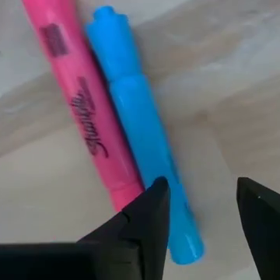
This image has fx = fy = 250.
Centering the tool tip on the pink highlighter at x=82, y=101 calls for a sideways translation of 0.050 metres to the left.
Centering the tool tip on the blue highlighter at x=145, y=140 calls for a sideways translation of 0.024 metres to the left.
The gripper's remaining advance to be level with the blue highlighter at x=145, y=140 is 0.006 metres.
In camera coordinates, the pink highlighter at x=82, y=101 has a depth of 0.105 metres.
